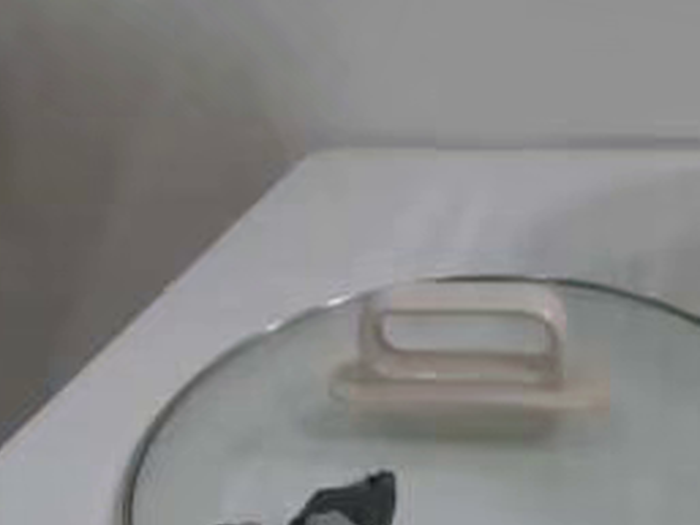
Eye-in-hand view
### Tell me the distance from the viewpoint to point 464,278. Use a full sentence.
The depth of point 464,278 is 53 centimeters.

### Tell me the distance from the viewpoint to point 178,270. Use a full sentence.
The depth of point 178,270 is 89 centimeters.

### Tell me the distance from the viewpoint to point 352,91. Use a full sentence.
The depth of point 352,91 is 77 centimeters.

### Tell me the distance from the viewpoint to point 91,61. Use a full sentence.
The depth of point 91,61 is 83 centimeters.

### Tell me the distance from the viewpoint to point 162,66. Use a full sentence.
The depth of point 162,66 is 81 centimeters.

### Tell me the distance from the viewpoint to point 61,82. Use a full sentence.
The depth of point 61,82 is 84 centimeters.

